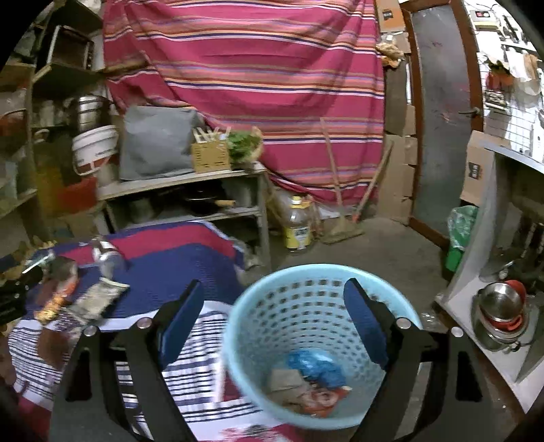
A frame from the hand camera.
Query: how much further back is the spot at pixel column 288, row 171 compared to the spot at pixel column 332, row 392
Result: 101 cm
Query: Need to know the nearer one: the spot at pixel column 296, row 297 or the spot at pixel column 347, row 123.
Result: the spot at pixel column 296, row 297
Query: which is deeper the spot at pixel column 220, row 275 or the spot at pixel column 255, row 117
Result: the spot at pixel column 255, row 117
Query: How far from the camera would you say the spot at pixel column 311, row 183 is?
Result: 136 cm
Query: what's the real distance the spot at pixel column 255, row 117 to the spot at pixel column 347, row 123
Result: 64 cm
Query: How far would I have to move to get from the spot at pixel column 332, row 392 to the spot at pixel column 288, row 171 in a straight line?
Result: 121 cm
